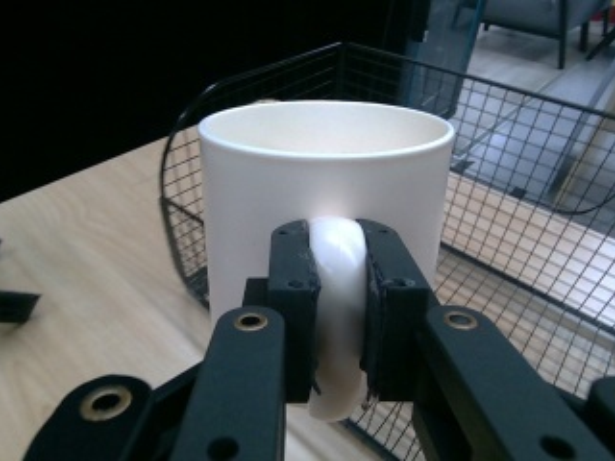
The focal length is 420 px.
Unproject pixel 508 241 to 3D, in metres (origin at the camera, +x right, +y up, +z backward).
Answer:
(0.200, -0.011, -0.421)

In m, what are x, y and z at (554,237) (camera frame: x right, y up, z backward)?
(0.252, -0.007, -0.431)

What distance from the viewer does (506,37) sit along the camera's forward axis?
273.7 centimetres

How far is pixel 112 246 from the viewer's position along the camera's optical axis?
0.397m

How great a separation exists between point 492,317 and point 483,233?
0.365ft

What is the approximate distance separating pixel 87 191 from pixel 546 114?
1834 mm

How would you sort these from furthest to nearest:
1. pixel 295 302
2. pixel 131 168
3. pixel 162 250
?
pixel 131 168 → pixel 162 250 → pixel 295 302

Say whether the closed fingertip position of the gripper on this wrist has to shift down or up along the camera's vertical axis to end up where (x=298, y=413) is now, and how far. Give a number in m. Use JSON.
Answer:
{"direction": "down", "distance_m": 0.117}

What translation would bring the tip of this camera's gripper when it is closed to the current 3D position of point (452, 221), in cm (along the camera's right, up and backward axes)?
(14.7, 1.6, -33.2)

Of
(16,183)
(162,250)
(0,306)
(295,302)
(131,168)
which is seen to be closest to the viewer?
(295,302)

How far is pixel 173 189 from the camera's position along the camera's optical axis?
472 mm

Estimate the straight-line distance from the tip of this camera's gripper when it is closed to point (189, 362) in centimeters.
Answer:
23.4

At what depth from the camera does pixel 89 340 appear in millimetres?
316

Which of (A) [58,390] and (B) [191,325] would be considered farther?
(B) [191,325]

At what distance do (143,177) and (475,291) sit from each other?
37.8 cm

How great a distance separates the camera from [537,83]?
2.133m

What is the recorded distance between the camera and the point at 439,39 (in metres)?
1.527

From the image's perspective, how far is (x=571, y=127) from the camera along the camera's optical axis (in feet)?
5.524

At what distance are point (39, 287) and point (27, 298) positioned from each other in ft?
0.149

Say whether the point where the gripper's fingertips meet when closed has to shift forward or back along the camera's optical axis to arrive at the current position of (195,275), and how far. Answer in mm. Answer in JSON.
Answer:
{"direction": "forward", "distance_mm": 250}

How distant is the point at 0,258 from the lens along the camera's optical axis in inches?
14.99

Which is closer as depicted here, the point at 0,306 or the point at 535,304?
the point at 0,306

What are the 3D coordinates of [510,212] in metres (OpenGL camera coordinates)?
(0.221, 0.020, -0.459)

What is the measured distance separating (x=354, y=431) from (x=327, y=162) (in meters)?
0.230

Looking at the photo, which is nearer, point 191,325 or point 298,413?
point 298,413

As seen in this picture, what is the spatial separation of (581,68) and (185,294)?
270.4 cm

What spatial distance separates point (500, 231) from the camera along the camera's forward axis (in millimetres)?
435
